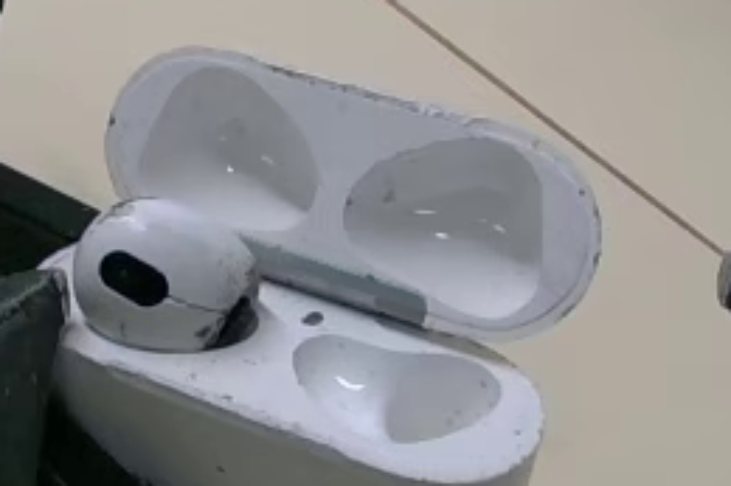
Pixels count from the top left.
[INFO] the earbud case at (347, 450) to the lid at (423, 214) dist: 0.028 meters
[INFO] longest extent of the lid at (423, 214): 0.053 meters
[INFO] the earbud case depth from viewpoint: 0.091 meters
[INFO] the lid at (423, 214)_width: 0.020 meters
